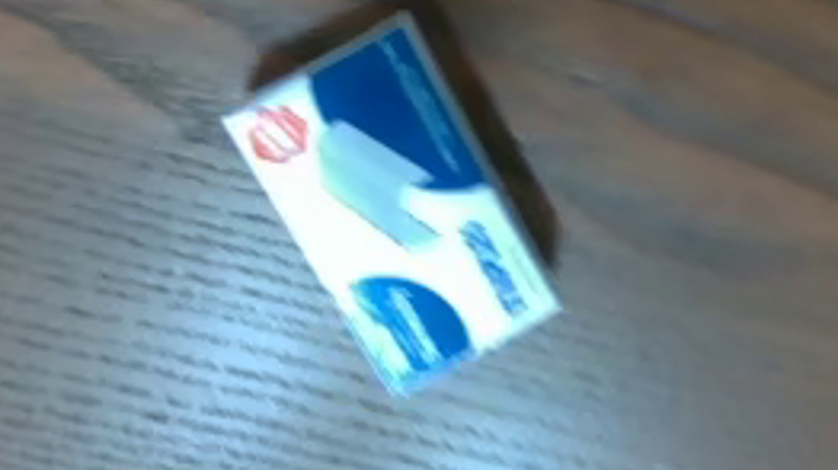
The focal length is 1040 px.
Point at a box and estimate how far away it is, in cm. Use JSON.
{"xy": [353, 135], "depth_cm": 15.4}
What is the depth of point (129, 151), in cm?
16.9
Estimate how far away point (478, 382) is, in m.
0.182
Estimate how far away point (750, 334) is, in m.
0.182
